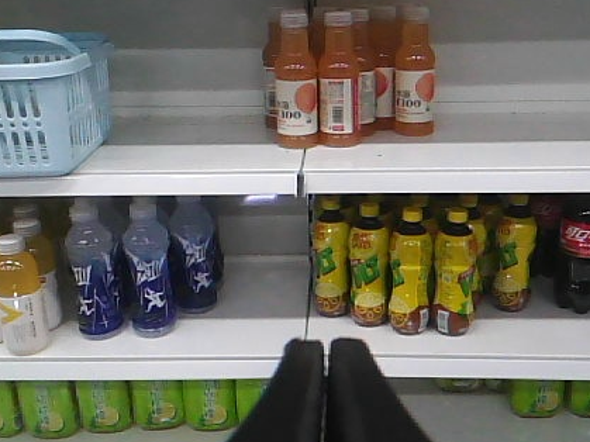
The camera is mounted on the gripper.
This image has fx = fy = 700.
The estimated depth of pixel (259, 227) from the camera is 138.0 cm.
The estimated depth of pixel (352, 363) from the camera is 10.5 cm.
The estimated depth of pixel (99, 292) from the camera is 111.3 cm.
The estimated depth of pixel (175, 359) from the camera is 107.7 cm.
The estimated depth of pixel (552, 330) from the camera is 110.3 cm.
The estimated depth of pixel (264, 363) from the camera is 106.6 cm.
